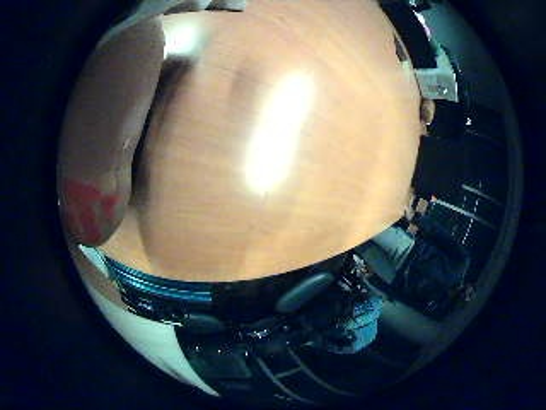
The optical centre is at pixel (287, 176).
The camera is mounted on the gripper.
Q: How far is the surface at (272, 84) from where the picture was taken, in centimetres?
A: The depth is 9.6cm.
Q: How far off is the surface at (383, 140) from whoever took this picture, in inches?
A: I'd say 8.4in.
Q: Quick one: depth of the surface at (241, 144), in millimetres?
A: Its depth is about 99mm.
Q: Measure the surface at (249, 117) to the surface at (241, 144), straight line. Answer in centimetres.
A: My estimate is 2.4cm.
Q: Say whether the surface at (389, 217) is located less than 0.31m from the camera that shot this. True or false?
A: False.
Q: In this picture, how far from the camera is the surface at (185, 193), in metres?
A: It's roughly 0.086m from the lens.
